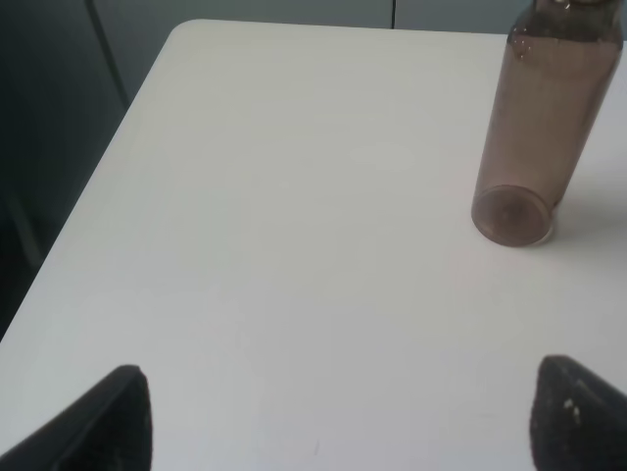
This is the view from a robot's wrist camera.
### Find the depth of the surface at (105, 343).
40.8 cm

### the camera and the tall smoky-grey translucent plastic bottle at (536, 129) less than 10 cm apart?
no

### Length of the straight line joining the tall smoky-grey translucent plastic bottle at (536, 129) and the surface at (338, 358)?
19.0 cm

### what is distance of the surface at (600, 163) to the camera
51.0 cm

### Between the surface at (105, 343) and the surface at (174, 18), what's the distance?
49.4 cm

